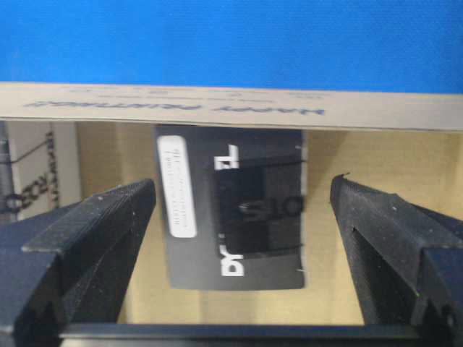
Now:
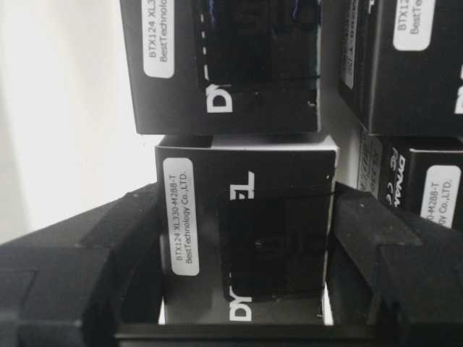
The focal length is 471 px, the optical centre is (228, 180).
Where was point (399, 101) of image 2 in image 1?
out of view
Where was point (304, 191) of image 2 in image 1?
moved
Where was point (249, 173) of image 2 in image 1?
moved
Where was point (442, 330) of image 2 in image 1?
on the gripper
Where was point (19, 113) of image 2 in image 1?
out of view
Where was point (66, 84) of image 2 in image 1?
out of view
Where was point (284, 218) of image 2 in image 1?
moved
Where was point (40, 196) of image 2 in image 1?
out of view
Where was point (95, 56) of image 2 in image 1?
out of view
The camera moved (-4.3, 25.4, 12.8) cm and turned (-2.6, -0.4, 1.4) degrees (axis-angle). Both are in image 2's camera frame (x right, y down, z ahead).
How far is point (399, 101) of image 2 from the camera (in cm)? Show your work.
Match in image 1: out of view, so can't triangulate
Depth ≈ 11.3 cm
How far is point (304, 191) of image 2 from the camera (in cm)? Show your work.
Match in image 1: it moved, so can't triangulate
Depth ≈ 11.7 cm
